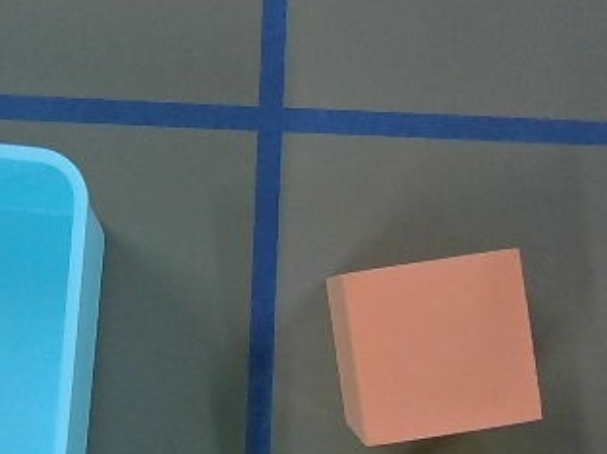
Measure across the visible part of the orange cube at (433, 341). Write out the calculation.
True size ≈ 6.0 cm
Edge pixels: (422, 263), (447, 433)
Size in pixels = √((447 - 422)² + (433 - 263)²) = 172 px
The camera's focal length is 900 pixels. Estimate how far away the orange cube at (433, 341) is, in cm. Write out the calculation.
Distance = focal length · true size / size in pixels = 900 · 6.0 / 172 = 31.4 cm
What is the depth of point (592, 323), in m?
0.373
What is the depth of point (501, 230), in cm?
37.1
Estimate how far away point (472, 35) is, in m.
0.370
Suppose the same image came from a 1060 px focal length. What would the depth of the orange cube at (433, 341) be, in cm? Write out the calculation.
Distance = focal length · true size / size in pixels = 1060 · 6.0 / 172 = 37.0 cm
